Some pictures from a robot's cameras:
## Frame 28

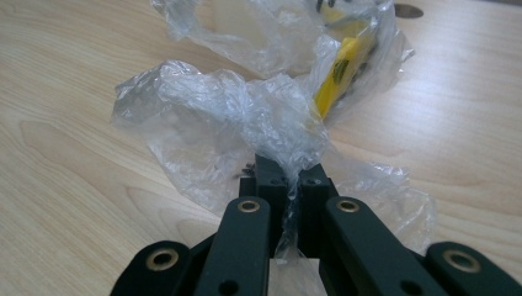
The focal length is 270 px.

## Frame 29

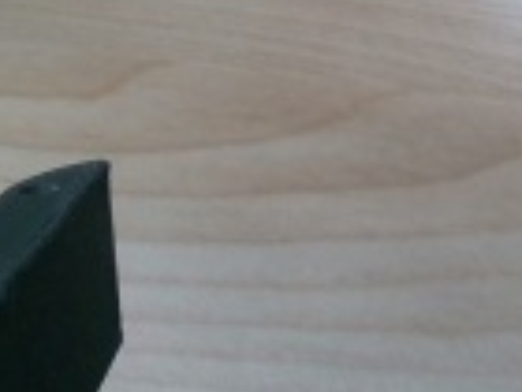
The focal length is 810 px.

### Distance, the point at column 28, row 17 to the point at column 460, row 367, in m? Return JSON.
{"estimate_m": 0.134}

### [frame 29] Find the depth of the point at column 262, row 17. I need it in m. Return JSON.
{"estimate_m": 0.188}

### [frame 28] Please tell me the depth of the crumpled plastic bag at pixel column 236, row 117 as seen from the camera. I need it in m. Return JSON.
{"estimate_m": 0.117}

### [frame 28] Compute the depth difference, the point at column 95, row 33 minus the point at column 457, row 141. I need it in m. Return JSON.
{"estimate_m": 0.121}

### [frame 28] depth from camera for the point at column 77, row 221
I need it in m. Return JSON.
{"estimate_m": 0.165}

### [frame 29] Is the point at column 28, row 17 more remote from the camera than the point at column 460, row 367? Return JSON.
{"estimate": true}

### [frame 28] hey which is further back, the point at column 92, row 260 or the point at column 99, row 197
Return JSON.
{"estimate": "point at column 99, row 197"}

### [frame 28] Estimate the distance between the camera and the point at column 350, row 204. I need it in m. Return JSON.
{"estimate_m": 0.074}

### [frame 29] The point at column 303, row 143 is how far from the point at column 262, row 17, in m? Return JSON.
{"estimate_m": 0.040}

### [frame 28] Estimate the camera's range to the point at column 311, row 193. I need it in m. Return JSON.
{"estimate_m": 0.080}

